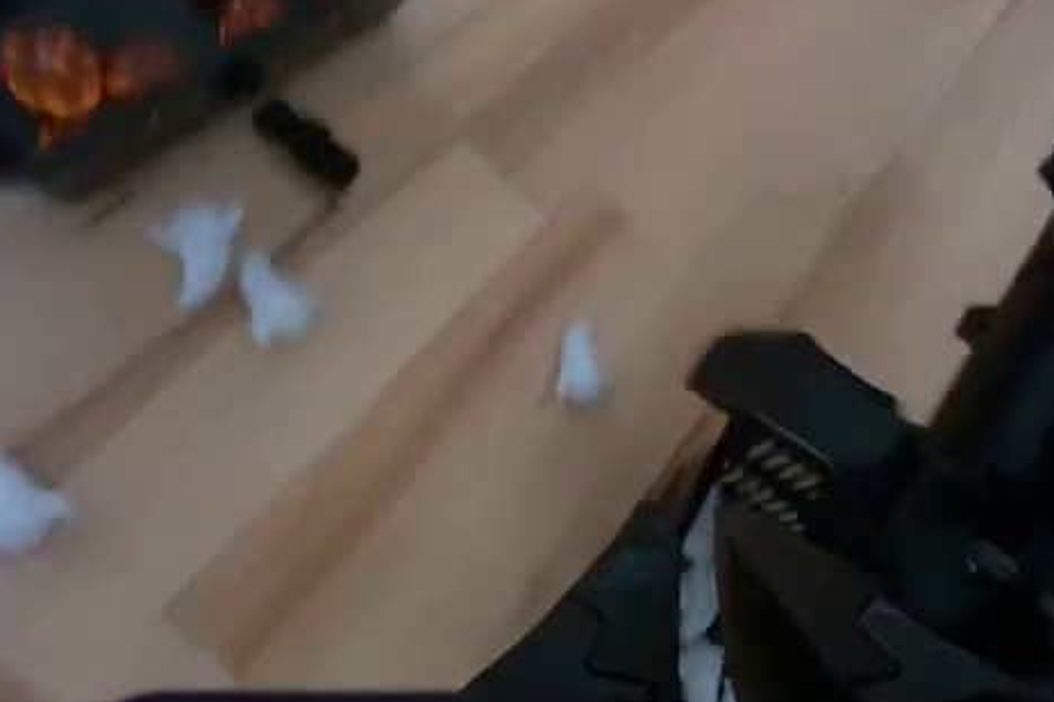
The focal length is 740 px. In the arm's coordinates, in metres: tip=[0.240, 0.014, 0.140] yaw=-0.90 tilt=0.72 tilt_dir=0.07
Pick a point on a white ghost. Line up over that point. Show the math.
White ghost: at (14, 505)
Spot straight below the gripper: (467, 557)
Error right in the image ≈ -0.119 m
Error up in the image ≈ 0.011 m
Image right, in the arm's axes = (cos(yaw), sin(yaw)) = (cos(-0.90), sin(-0.90)) = (0.622, -0.783)
Image up, in the arm's axes = (-sin(yaw), cos(yaw)) = (0.783, 0.622)
Move = error right × image right + error up × image up = -0.119 × (0.622, -0.783) + 0.011 × (0.783, 0.622) = (-0.065, 0.100) m
Target = tip + move = (0.240, 0.014) + (-0.065, 0.100) = (0.175, 0.114) m
Distance to move = √((-0.065)² + 0.100²) = 0.119 m
Lined up before moving (within 0.02 m)? 0.119 ≥ 0.02, so no
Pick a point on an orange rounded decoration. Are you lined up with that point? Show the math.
Orange rounded decoration: at (51, 69)
Spot straight below the gripper: (467, 557)
Error right in the image ≈ -0.128 m
Error up in the image ≈ 0.132 m
Image right, in the arm's axes = (cos(yaw), sin(yaw)) = (cos(-0.90), sin(-0.90)) = (0.622, -0.783)
Image up, in the arm's axes = (-sin(yaw), cos(yaw)) = (0.783, 0.622)
Move = error right × image right + error up × image up = -0.128 × (0.622, -0.783) + 0.132 × (0.783, 0.622) = (0.024, 0.182) m
Target = tip + move = (0.240, 0.014) + (0.024, 0.182) = (0.264, 0.196) m
Distance to move = √(0.024² + 0.182²) = 0.184 m
Lined up (within 0.02 m)? 0.184 ≥ 0.02, so no
